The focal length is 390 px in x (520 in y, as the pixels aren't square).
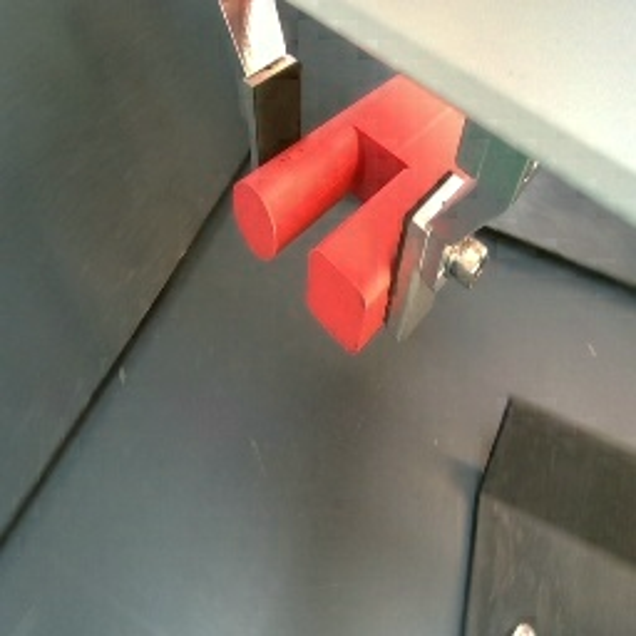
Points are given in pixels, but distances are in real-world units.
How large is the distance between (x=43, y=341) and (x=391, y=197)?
18.0 cm

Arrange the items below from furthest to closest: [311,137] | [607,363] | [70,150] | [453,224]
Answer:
[607,363]
[70,150]
[311,137]
[453,224]

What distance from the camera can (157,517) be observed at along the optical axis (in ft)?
0.633

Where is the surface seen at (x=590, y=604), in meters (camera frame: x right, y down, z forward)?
(0.128, 0.098, 0.176)

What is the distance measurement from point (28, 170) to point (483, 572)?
271mm

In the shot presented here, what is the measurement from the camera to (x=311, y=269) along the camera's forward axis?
0.137 m

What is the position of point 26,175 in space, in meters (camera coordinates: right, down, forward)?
(-0.146, -0.056, 0.198)

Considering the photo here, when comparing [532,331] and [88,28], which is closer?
[88,28]

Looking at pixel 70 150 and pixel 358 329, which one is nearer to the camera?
pixel 358 329

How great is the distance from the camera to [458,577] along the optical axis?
186mm

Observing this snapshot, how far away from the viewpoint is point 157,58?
25.8cm

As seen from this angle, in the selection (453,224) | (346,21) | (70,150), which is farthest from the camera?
(70,150)

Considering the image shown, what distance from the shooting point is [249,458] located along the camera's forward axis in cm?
20.8

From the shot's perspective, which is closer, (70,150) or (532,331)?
(70,150)

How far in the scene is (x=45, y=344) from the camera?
19.8 centimetres

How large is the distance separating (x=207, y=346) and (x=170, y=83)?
0.139 meters

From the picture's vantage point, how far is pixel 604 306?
265 millimetres

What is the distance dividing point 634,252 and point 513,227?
3.06 inches

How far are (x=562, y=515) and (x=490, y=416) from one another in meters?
0.051

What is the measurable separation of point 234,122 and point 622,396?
0.975ft

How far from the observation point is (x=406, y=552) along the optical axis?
0.625ft

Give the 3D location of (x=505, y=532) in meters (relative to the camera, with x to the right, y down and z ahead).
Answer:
(0.096, 0.078, 0.189)

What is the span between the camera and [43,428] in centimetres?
19.5
